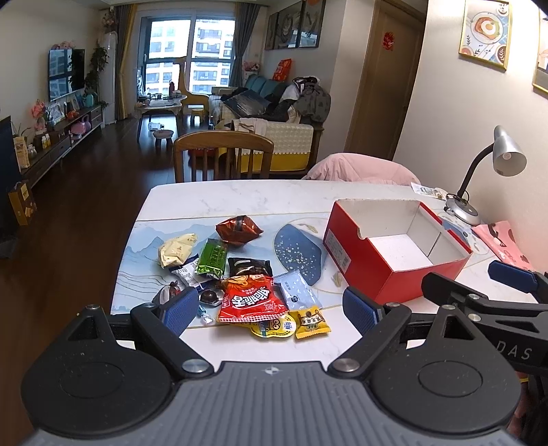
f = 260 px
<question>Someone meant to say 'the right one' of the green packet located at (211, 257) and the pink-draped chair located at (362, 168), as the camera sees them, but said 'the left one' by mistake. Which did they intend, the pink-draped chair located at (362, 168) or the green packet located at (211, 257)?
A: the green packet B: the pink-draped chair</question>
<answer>B: the pink-draped chair</answer>
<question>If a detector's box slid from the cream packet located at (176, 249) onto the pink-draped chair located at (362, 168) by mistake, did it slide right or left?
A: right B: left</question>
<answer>A: right</answer>
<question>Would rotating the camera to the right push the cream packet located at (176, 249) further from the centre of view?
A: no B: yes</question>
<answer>B: yes</answer>
